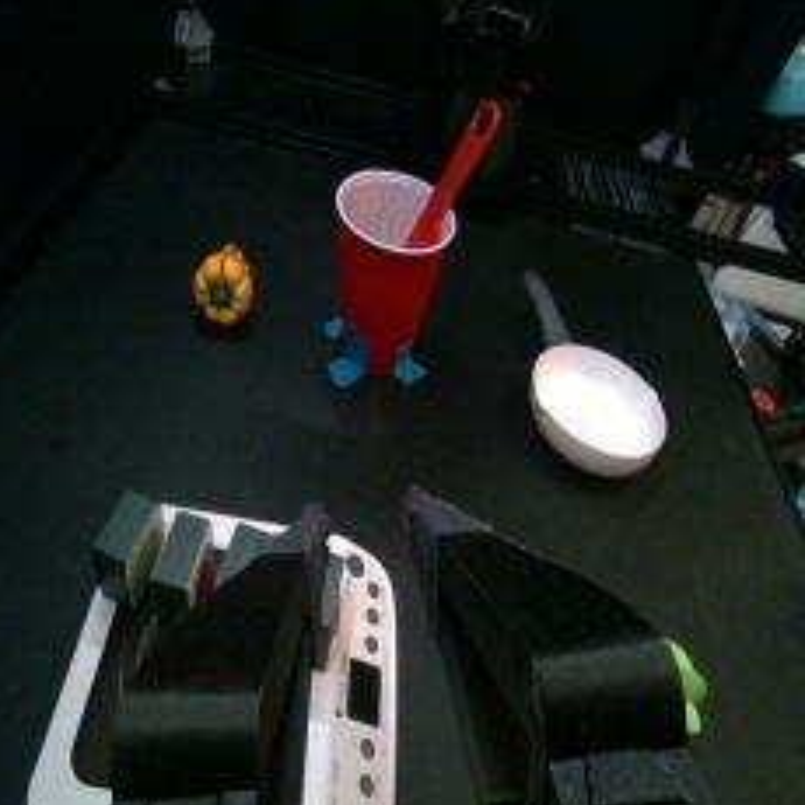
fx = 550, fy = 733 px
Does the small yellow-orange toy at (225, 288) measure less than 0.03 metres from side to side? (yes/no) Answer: no
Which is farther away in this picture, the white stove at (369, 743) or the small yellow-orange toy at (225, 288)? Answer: the small yellow-orange toy
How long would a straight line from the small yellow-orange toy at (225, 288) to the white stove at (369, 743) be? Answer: 325 millimetres
